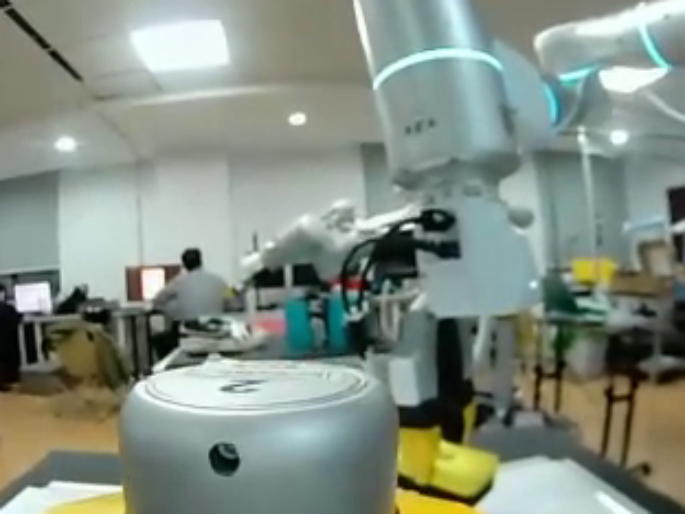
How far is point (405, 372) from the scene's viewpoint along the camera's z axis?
0.303 m

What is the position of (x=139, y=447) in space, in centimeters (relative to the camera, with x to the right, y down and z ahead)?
(-3.3, 3.1, 6.7)

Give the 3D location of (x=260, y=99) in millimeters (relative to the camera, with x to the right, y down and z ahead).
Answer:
(-682, -1385, 3872)

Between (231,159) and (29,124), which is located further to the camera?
(231,159)

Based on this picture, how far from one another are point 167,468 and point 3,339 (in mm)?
5143

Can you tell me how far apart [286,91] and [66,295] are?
122.08 inches

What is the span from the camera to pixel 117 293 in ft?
14.582

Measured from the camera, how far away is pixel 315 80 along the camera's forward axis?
3740 mm

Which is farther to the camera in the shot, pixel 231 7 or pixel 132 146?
pixel 132 146

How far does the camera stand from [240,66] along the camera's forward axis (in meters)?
3.343

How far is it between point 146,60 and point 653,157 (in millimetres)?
5320

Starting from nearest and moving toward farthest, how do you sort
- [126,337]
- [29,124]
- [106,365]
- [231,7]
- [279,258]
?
[279,258] < [231,7] < [106,365] < [29,124] < [126,337]

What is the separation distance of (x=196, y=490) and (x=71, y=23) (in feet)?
10.052

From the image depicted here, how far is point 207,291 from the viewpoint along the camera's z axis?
3.597 m

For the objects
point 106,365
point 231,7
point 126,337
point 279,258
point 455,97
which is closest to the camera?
point 455,97

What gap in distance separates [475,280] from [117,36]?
3095 mm

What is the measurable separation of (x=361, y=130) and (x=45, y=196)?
3.534 m

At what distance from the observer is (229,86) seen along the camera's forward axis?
143.78 inches

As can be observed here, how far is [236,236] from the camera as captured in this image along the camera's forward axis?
4652 mm

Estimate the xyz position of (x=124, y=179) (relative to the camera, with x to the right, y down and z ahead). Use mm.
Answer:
(-2281, -871, 4507)

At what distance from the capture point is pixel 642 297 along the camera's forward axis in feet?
11.377

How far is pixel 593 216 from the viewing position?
166.11 inches

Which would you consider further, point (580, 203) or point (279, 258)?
point (580, 203)
